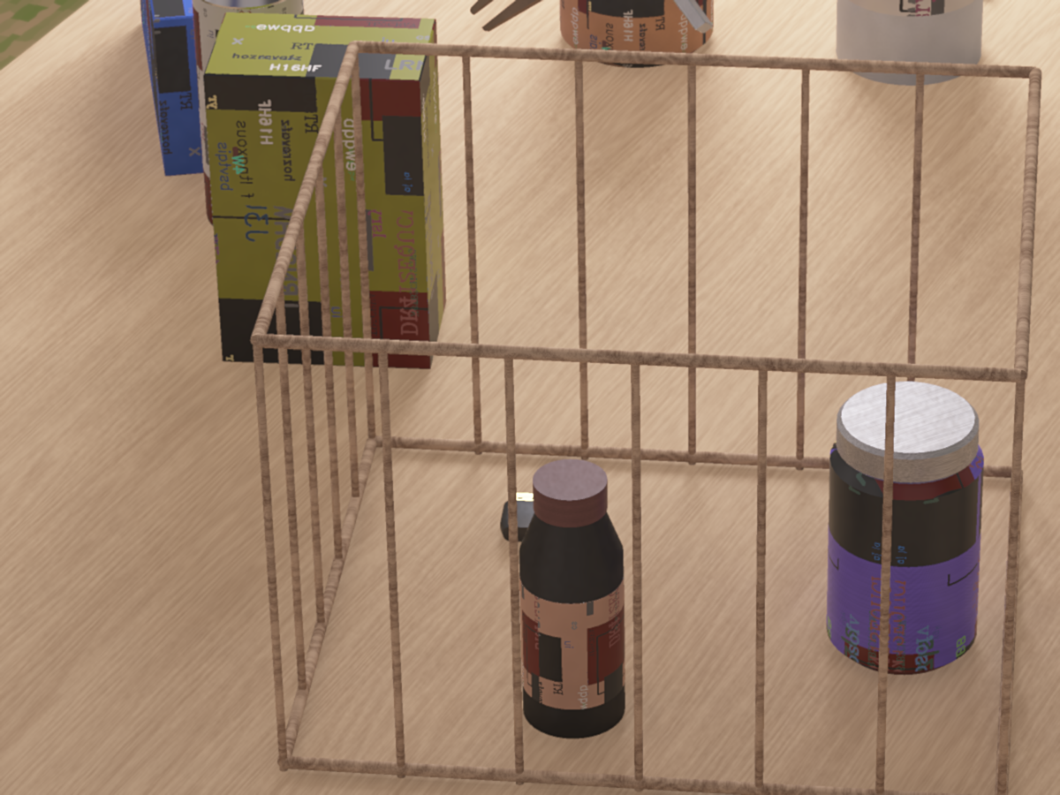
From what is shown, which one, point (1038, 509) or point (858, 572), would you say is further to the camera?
point (1038, 509)

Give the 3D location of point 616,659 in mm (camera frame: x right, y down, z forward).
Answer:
(35, 107, 1798)

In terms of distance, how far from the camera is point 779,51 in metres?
2.313

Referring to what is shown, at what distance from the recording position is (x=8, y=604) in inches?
74.72

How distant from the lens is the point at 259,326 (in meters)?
1.690

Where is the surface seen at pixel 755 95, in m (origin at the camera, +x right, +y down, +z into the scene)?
(0.116, -0.155, 2.273)

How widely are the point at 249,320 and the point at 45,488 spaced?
0.137 m

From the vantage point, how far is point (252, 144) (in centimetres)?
199.8

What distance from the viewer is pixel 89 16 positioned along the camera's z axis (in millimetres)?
2363

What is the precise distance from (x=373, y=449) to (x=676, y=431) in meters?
0.138

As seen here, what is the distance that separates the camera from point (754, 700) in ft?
5.998

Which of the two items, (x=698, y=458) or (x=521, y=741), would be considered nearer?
(x=521, y=741)

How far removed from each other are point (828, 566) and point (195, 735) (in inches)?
10.69

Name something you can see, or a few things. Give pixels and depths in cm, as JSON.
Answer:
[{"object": "bottle", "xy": [571, 605], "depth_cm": 177.3}, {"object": "jar", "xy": [919, 528], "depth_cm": 179.5}]

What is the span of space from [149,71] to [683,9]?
39.1 centimetres

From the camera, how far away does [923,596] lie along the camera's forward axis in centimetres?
181.4

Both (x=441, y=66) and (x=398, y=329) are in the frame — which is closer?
(x=398, y=329)

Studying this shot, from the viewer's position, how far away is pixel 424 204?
2005mm
